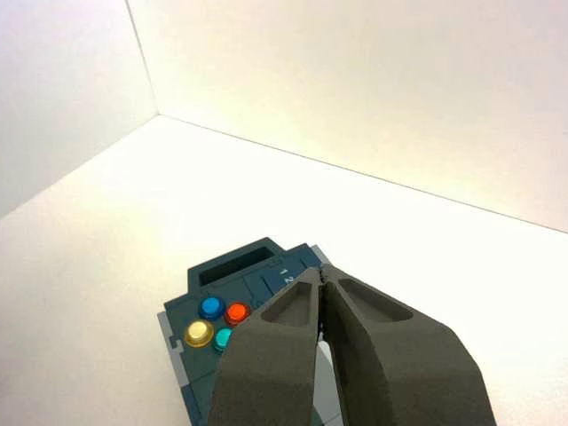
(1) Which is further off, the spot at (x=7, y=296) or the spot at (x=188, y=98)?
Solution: The spot at (x=188, y=98)
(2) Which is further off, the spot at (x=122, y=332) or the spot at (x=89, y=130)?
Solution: The spot at (x=89, y=130)
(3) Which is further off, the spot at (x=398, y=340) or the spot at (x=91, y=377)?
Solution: The spot at (x=91, y=377)
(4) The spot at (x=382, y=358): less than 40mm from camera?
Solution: Nope
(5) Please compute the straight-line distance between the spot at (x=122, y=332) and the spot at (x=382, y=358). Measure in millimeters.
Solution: 487mm
